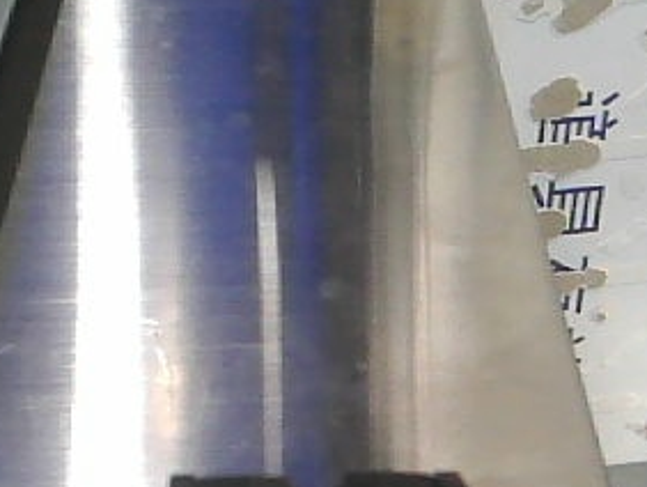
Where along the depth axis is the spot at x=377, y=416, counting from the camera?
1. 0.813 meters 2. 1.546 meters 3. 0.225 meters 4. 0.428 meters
3
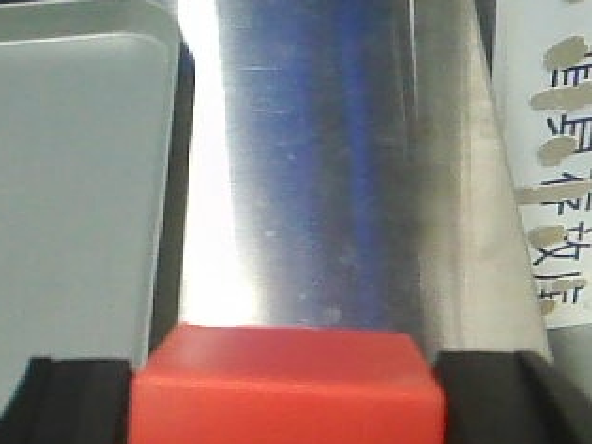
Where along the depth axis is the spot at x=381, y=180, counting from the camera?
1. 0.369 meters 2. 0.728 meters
1
